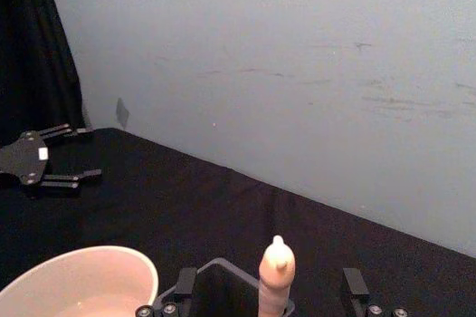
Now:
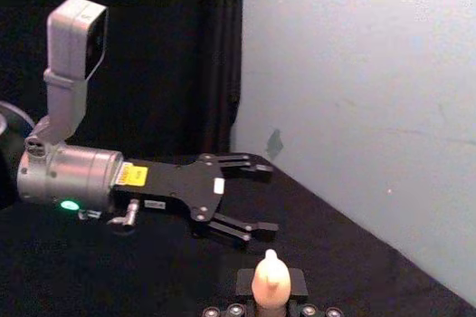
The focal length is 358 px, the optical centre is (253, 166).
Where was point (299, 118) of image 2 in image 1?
[133, 83]
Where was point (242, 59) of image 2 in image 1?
[68, 39]
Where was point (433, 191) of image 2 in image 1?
[239, 115]
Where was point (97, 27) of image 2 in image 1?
out of view
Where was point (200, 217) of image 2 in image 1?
[30, 181]
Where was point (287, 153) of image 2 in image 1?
[134, 118]
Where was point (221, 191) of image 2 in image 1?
[46, 157]
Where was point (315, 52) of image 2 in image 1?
[126, 20]
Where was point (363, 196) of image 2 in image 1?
[198, 135]
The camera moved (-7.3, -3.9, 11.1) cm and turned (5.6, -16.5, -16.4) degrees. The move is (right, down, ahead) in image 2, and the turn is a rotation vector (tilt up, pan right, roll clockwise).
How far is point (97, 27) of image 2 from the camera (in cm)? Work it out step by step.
In image 1: out of view, so can't triangulate
Estimated depth: about 23.4 cm
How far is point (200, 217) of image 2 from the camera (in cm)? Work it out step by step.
In image 1: (30, 181)
Lens distortion: small
With the camera's turn undone = (30, 181) rotated by (-5.6, 16.5, 16.4) degrees = (152, 169)
Shift in x = 152 - 200 = -48 px
Pixels from centre = 152 - 253 = -101 px
Depth = (focal length * move right - pixels from centre * move ahead) / shift = (358 * (-7.3) - (-101) * 11.1) / (-48) = (-2613.4 - (-1121.1)) / (-48) = -1492.3 / (-48) = 31.1 cm
